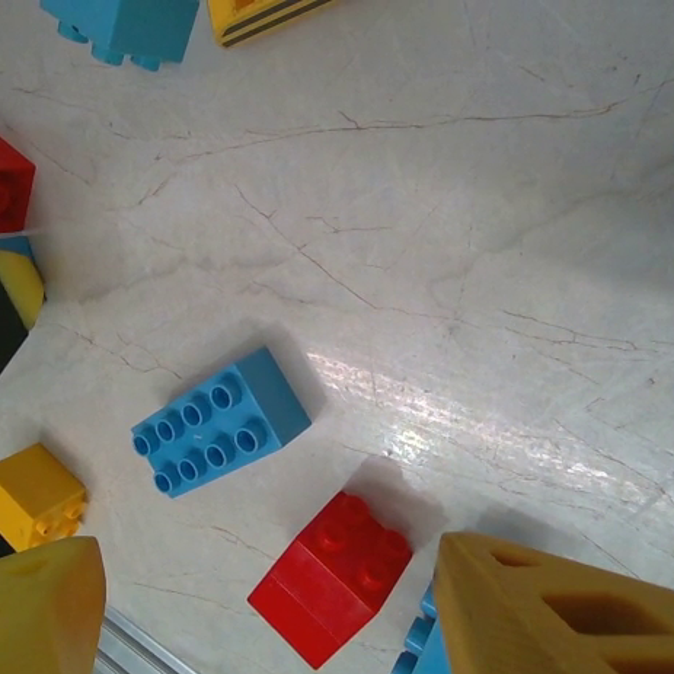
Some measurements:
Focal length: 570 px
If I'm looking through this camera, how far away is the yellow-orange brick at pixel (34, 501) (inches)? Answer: About 10.6 in.
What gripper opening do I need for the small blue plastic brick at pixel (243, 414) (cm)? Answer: Best guess: 3.1 cm.
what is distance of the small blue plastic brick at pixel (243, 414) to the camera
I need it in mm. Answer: Estimated at 187 mm.
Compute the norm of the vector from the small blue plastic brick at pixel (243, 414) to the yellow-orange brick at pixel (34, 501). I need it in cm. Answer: Looks like 14.0 cm.
